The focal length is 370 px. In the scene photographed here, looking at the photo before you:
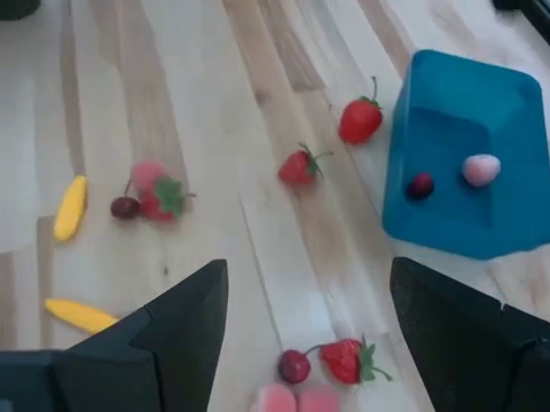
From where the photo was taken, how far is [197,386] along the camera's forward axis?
0.253 ft

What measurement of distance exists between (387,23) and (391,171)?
9.58 inches

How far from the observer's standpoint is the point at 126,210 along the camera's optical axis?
1.022ft

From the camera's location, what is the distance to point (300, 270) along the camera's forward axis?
0.321m

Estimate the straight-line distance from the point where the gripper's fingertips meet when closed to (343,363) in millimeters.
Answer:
188

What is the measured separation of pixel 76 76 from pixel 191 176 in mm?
179

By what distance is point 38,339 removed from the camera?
279mm

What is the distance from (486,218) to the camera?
0.360m

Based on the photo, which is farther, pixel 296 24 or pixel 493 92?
pixel 296 24

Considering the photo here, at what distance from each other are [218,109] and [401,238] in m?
0.225

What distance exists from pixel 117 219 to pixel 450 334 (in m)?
0.307

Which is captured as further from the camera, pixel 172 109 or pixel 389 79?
pixel 389 79

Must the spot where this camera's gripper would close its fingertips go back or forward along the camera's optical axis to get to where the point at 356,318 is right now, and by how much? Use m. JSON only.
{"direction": "forward", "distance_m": 0.198}

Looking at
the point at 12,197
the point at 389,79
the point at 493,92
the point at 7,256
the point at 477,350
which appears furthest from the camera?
the point at 389,79

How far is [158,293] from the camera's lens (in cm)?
30.2

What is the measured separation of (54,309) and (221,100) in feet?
0.824

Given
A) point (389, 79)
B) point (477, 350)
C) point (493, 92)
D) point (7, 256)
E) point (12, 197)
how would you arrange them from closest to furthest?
1. point (477, 350)
2. point (7, 256)
3. point (12, 197)
4. point (493, 92)
5. point (389, 79)

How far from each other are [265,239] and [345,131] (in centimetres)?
14.2

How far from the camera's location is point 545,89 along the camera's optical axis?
44.8 centimetres

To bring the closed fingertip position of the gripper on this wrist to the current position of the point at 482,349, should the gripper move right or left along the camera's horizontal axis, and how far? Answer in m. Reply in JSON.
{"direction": "right", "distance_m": 0.027}

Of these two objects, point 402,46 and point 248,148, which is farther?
point 402,46

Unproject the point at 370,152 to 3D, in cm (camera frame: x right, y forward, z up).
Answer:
(9.9, 38.4, 5.5)

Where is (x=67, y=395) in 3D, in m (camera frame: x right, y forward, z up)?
(-0.021, 0.037, -0.019)

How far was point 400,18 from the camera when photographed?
19.02 inches

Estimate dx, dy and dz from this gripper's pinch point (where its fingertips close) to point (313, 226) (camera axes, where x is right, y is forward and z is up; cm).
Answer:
(2.5, 23.2, 0.1)

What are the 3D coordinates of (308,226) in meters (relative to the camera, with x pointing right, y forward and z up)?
(0.031, 0.340, -0.018)

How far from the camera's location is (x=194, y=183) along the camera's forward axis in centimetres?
34.9
